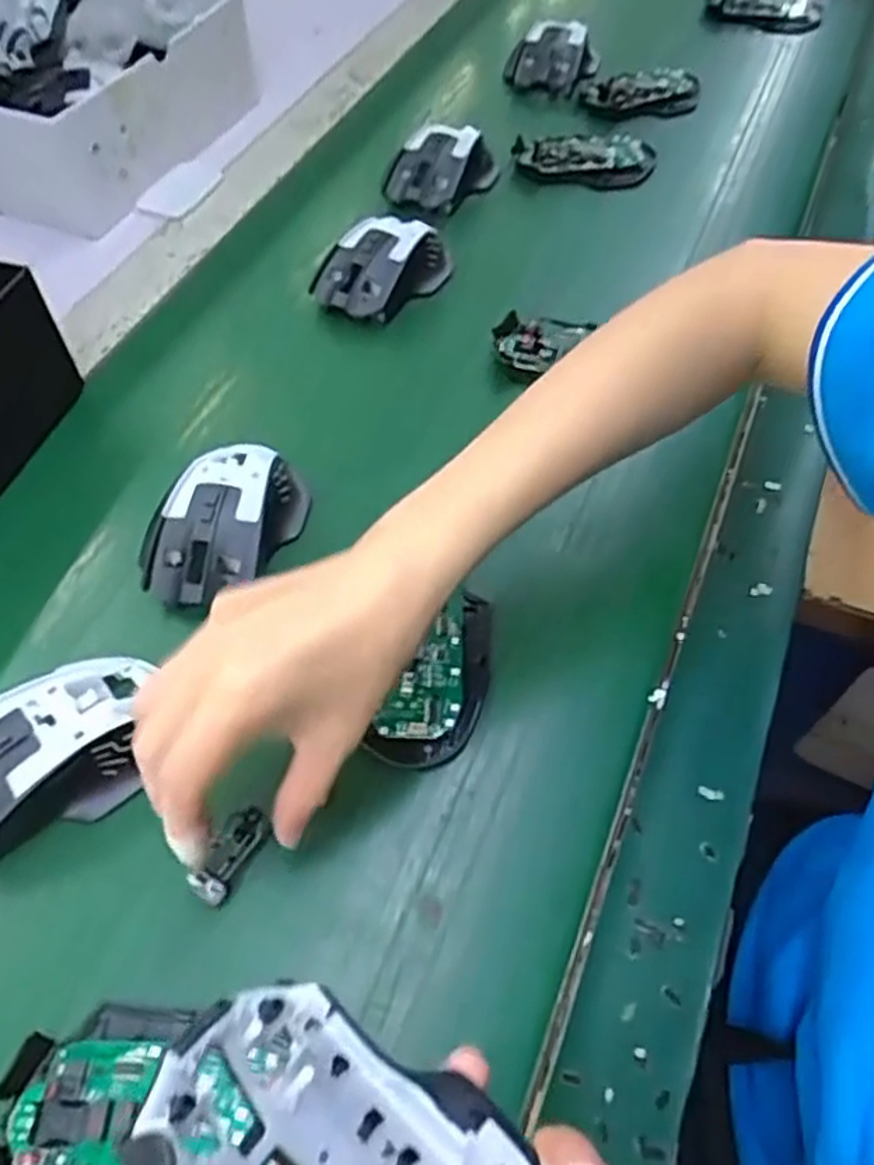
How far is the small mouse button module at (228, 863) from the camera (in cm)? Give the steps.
Opposite edges: (261, 809), (199, 898)
Actual size ≈ 4.6 cm
Apparent size = √((261 − 199)² + (898 − 809)²) = 108 px
Focal length ≈ 820 px
Depth = focal length × actual size / apparent size = 820 × 4.6 / 108 = 34.9 cm
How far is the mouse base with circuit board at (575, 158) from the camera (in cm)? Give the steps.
Opposite edges: (513, 161), (657, 157)
Actual size ≈ 11.6 cm
Apparent size = √((657 − 513)² + (161 − 157)²) = 144 px
Depth = focal length × actual size / apparent size = 820 × 11.6 / 144 = 66.1 cm
